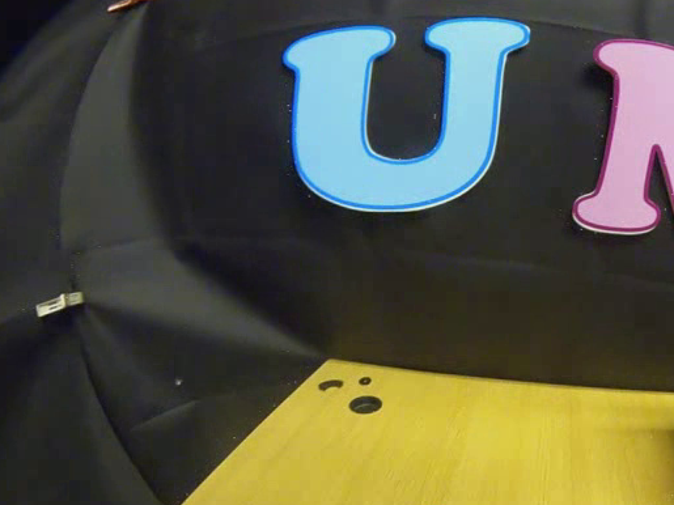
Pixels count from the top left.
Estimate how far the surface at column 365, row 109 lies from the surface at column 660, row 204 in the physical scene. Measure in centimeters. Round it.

around 41 cm

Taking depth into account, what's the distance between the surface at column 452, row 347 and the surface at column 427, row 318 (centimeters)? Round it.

around 7 cm

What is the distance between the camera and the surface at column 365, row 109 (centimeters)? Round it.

around 53 cm

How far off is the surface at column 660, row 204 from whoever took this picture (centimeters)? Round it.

around 41 cm

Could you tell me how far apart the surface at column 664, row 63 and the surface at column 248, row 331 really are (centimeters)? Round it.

around 81 cm

